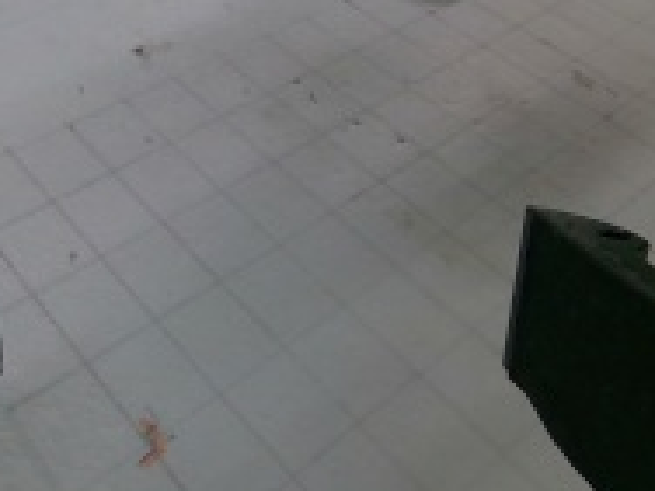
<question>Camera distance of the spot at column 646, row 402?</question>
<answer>8.5 centimetres</answer>
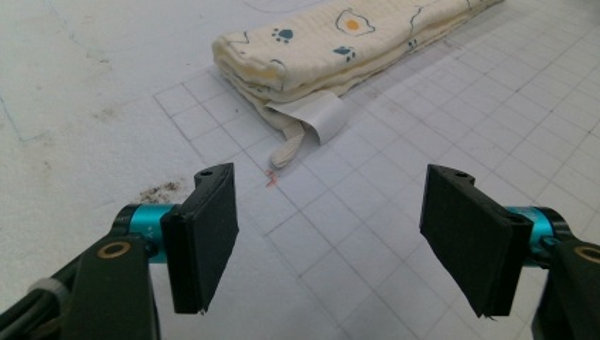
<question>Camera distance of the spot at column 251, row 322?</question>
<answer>12.0 centimetres</answer>
